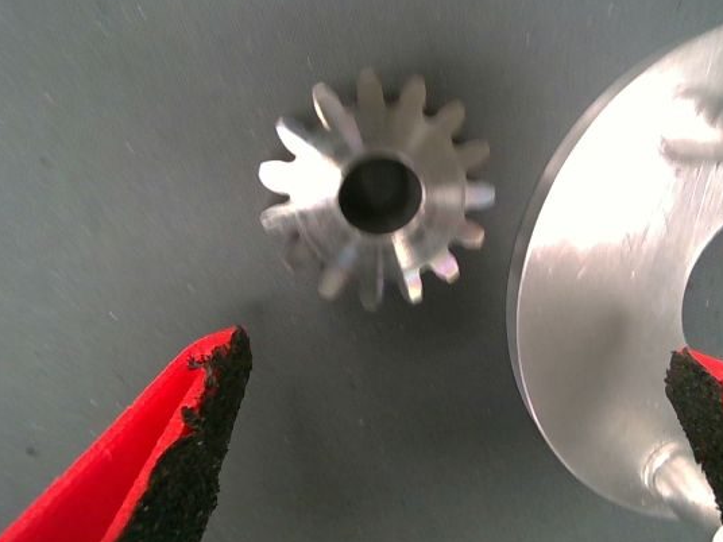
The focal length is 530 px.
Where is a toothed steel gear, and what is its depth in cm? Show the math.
Position in the image: (378, 188)
Opposite edges: (320, 123), (458, 272)
Size in the image = sqrt((458 - 320)^2 + (272 - 123)^2) = 203 px
True size: about 4.2 cm
Depth = focal length * true size / size in the image = 530 * 4.2 / 203 = 11.0 cm
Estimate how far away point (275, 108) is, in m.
0.109
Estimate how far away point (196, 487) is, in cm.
7.4
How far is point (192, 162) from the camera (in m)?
0.108
